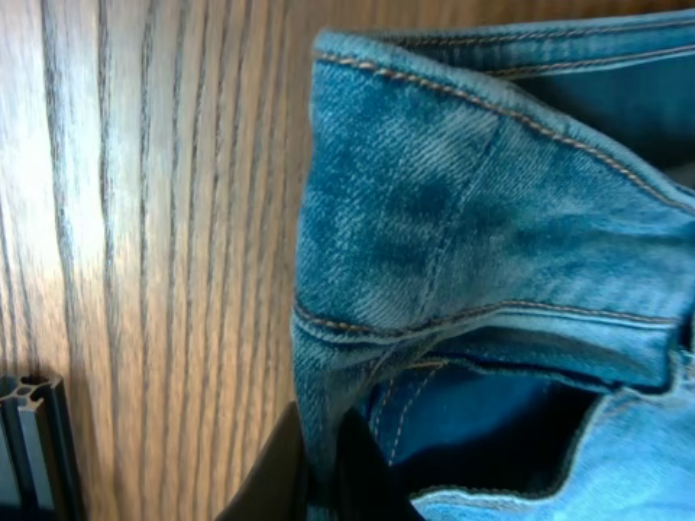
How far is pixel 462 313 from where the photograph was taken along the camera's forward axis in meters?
0.160

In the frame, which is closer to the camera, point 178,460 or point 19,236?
point 19,236

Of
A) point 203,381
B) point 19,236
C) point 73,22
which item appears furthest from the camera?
point 203,381

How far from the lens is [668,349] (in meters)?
0.180

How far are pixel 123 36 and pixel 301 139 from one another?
6.1cm

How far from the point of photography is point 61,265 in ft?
0.539

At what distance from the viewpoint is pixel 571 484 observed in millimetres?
195

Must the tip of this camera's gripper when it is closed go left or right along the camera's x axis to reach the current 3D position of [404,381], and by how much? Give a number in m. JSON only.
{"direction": "right", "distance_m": 0.026}

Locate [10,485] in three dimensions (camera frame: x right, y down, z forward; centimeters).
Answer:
(-13.3, 8.9, 17.7)

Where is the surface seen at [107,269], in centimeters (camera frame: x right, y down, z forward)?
(-8.7, 0.3, 16.6)

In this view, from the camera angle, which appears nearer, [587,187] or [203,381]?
[587,187]

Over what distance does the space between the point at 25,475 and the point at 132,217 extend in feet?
0.382

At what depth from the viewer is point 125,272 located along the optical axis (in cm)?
16.6

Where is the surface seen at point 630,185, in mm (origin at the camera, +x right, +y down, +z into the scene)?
(89, -24, 152)

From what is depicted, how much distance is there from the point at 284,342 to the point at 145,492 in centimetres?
10.5

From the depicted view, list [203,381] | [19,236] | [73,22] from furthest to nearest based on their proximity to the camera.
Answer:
[203,381] > [19,236] > [73,22]

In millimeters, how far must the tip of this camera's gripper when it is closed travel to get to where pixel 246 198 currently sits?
87

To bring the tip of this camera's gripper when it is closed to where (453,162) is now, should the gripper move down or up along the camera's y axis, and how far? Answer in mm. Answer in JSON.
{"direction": "up", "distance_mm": 61}

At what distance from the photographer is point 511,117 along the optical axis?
0.438ft

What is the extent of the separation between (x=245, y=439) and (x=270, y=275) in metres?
0.078

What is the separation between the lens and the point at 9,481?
17.7 centimetres

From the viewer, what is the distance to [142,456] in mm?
199

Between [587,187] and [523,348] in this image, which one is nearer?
[587,187]

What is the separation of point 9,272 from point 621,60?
8.57 inches

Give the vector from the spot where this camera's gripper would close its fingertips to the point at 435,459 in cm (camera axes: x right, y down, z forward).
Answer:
(4.0, 4.4, 9.1)

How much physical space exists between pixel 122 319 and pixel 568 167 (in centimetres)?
16.3

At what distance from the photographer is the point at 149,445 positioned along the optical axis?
196 mm
